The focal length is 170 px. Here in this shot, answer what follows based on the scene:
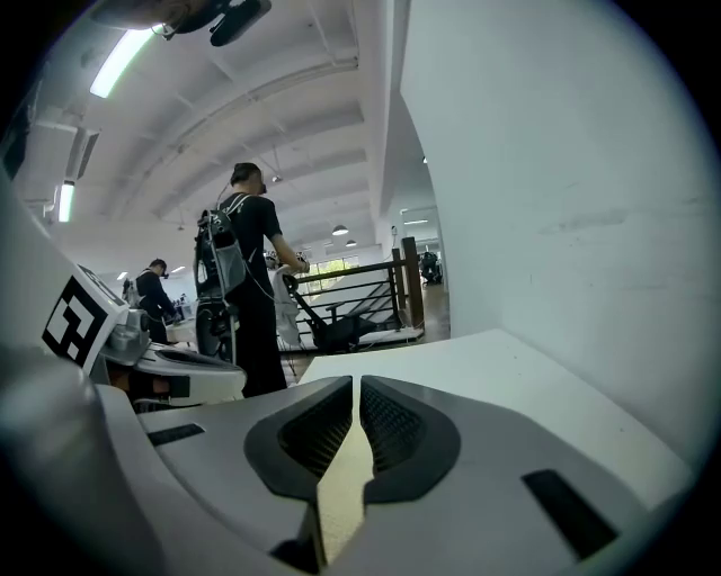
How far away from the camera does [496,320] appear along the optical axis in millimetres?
467

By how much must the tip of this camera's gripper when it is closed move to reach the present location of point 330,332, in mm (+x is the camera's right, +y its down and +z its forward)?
(-246, 325, 1413)

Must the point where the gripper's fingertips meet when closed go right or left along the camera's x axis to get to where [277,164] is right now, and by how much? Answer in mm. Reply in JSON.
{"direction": "left", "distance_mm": 1755}

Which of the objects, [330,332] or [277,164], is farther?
[277,164]

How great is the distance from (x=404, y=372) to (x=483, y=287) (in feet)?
1.403

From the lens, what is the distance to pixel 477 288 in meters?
0.576

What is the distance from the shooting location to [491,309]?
0.492 metres

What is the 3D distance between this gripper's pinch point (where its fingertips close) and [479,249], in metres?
0.638

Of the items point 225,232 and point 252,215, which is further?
point 252,215

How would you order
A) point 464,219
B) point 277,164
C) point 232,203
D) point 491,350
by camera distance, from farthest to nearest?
point 277,164 → point 232,203 → point 464,219 → point 491,350

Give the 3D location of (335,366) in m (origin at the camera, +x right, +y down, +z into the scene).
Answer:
(-0.067, 0.220, 0.470)

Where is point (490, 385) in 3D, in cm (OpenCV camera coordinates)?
(26.4, 18.7, 25.9)

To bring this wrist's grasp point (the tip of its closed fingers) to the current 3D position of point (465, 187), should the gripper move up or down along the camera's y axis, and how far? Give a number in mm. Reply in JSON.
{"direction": "up", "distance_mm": 437}

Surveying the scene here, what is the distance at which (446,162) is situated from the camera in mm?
569

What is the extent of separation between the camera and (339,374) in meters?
0.425

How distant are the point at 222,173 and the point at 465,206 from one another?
437.2 cm

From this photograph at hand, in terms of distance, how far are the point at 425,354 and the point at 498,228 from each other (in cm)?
42.9

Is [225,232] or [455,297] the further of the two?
[455,297]

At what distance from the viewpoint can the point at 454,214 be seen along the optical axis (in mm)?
639

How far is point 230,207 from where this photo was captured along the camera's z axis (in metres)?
0.726

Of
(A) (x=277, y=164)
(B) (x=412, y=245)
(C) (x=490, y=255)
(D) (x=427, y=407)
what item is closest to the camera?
(D) (x=427, y=407)

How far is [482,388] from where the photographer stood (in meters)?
0.260

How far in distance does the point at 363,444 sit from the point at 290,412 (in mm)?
250

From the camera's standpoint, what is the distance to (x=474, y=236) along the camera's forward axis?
53.2 cm

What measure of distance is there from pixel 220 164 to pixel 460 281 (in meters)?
4.292

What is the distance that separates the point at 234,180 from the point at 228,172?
127.70 inches

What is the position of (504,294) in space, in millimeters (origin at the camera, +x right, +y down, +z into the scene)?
(442, 8, 419)
